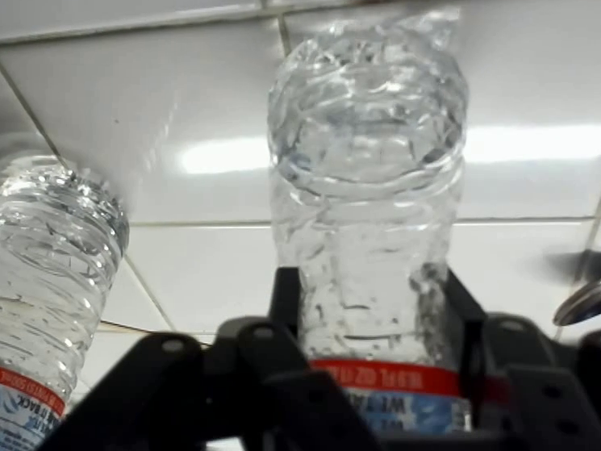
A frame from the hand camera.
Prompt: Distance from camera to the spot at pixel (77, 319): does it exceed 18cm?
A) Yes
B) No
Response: A)

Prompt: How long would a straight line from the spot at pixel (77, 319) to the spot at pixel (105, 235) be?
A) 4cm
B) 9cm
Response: A)

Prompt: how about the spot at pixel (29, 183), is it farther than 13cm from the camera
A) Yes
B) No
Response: A)

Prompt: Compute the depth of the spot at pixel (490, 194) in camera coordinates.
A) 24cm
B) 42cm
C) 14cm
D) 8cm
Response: A)

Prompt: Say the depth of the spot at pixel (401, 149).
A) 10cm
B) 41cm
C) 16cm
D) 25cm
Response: C)

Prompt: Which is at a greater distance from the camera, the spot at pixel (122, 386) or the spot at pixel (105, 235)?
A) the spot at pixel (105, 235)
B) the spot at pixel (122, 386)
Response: A)

